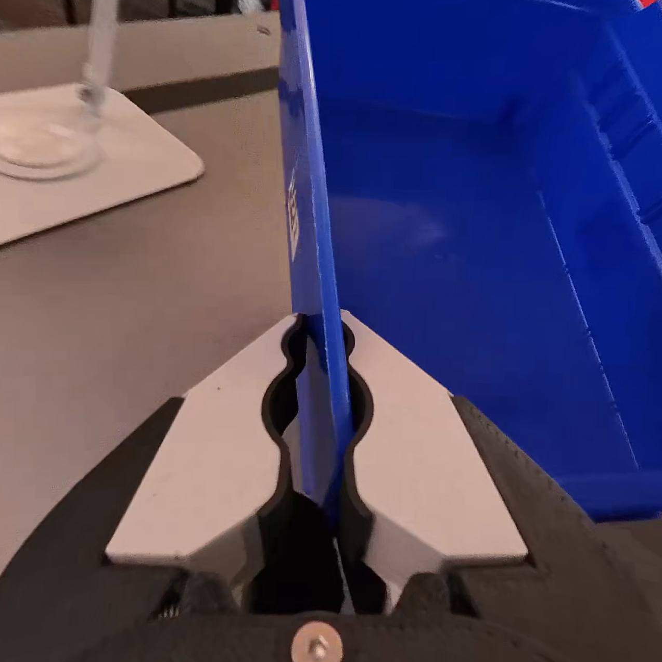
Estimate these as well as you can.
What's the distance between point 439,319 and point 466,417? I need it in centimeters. 14.5 cm
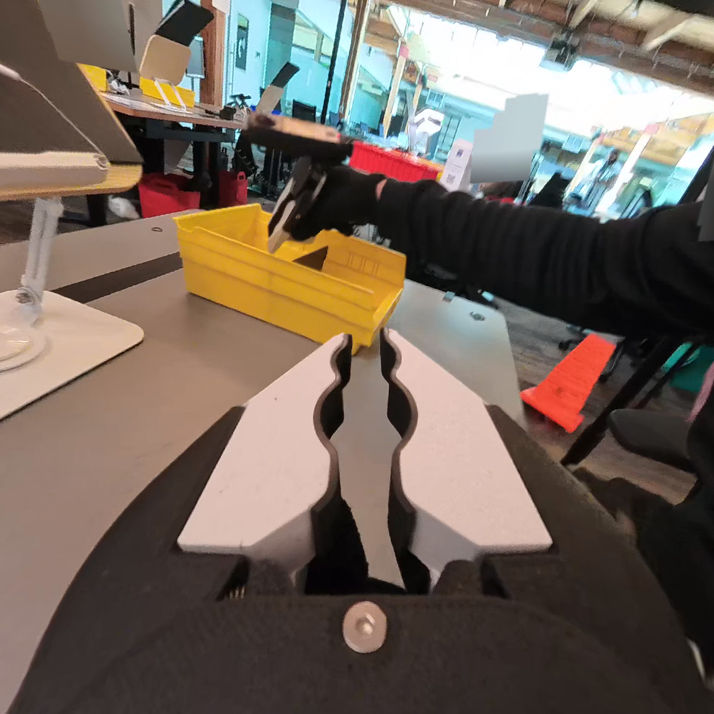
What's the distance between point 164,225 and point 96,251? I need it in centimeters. 18.8 cm
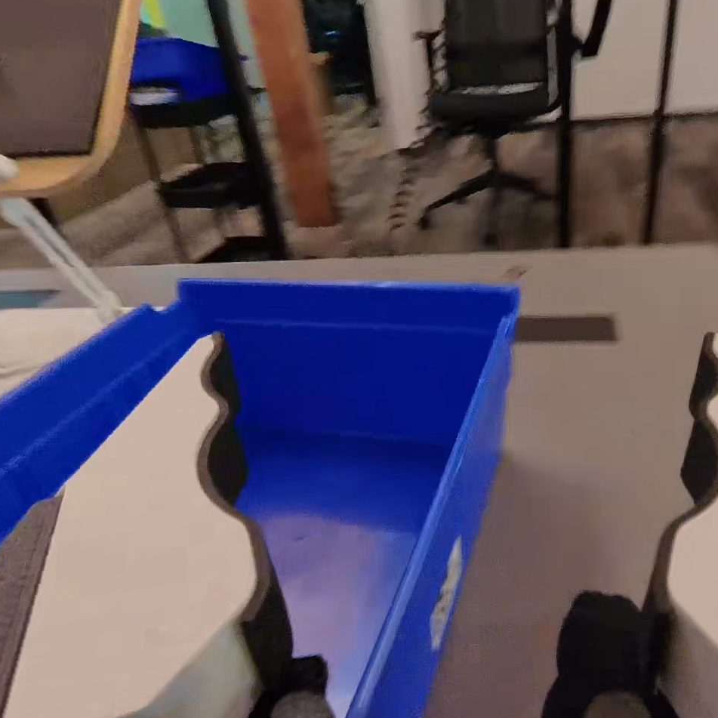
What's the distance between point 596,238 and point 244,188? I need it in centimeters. 138.9 cm
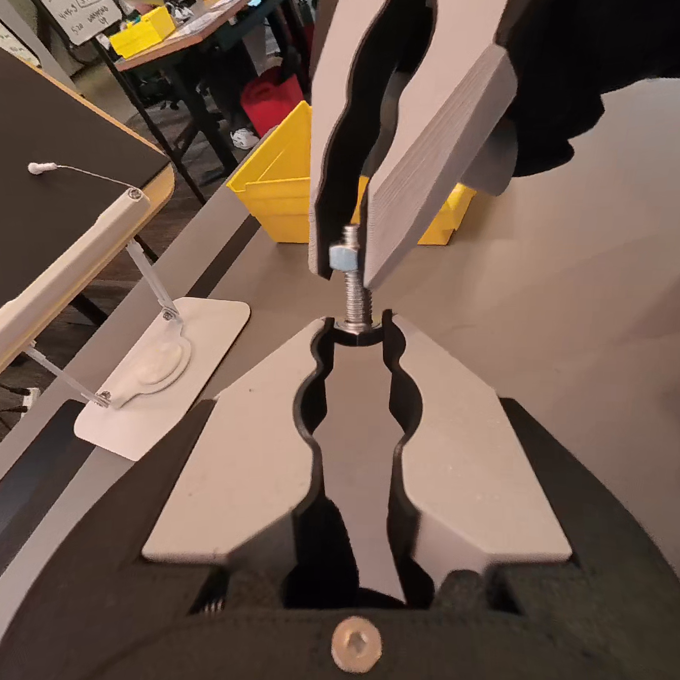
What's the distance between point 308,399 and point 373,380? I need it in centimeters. 29.4 cm
